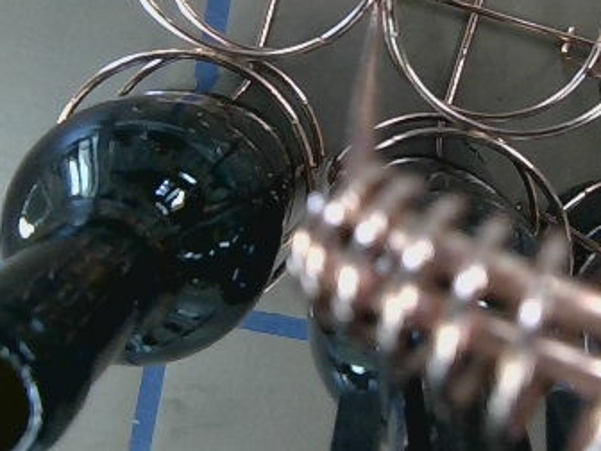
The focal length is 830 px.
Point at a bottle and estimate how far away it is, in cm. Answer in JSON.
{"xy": [147, 210], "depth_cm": 19.2}
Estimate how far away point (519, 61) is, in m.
0.373
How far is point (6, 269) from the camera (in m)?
0.144
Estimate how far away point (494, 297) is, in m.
0.131
